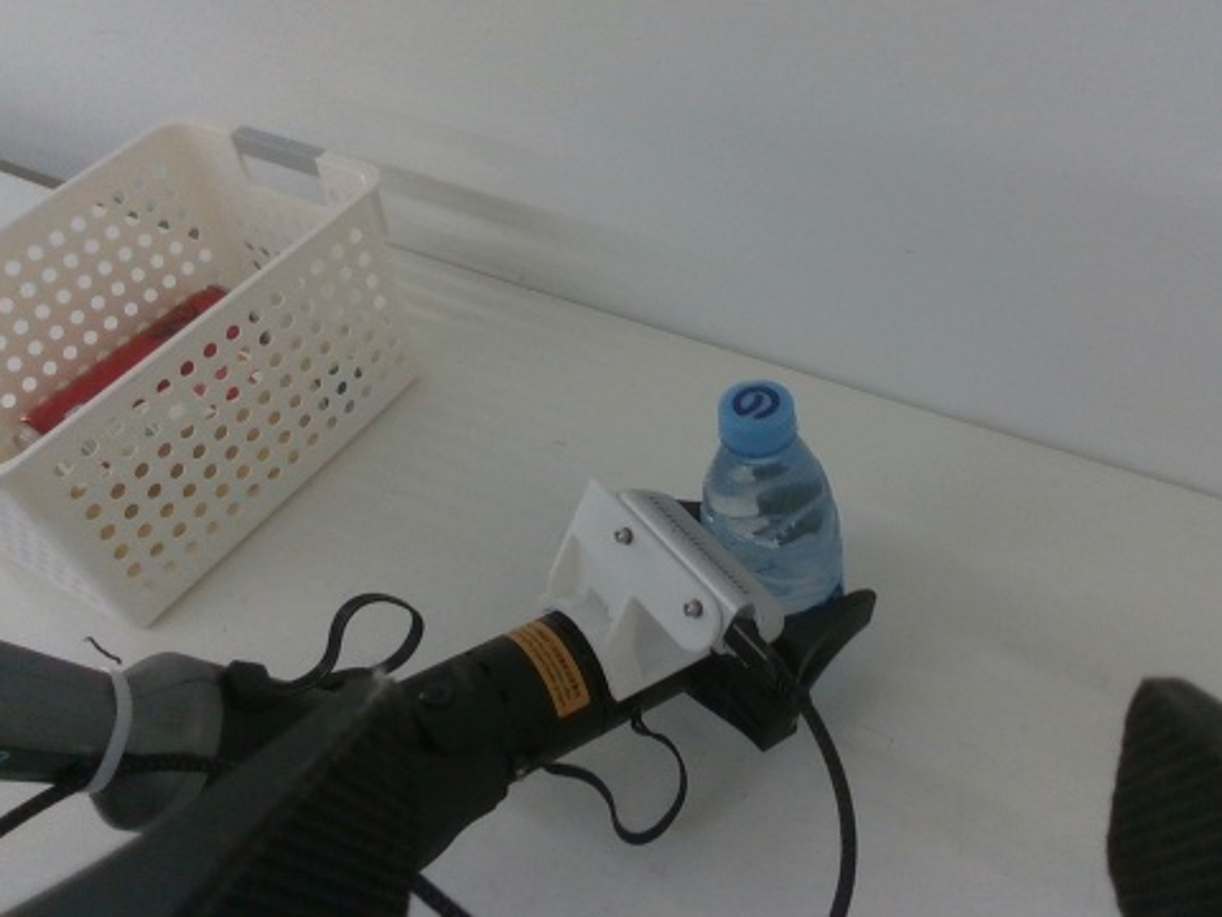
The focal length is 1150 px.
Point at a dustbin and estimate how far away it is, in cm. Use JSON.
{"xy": [306, 345], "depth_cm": 63.8}
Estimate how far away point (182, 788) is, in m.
0.37
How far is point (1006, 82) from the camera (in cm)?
53.0
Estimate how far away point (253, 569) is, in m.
0.65
